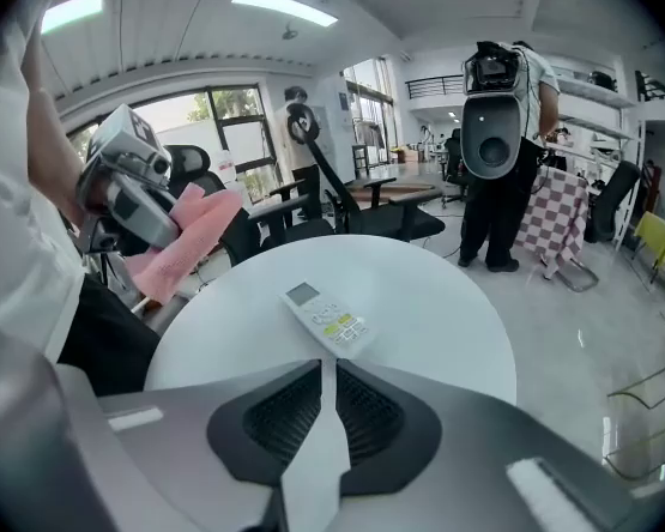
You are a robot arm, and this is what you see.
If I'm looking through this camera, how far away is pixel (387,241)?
Seen from the camera, pixel (387,241) lies at a depth of 33.4 cm.
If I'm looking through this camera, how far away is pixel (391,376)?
Seen from the camera, pixel (391,376) lies at a depth of 7.6 cm.
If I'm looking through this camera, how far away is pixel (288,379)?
Seen from the camera, pixel (288,379) lies at a depth of 7.6 cm.
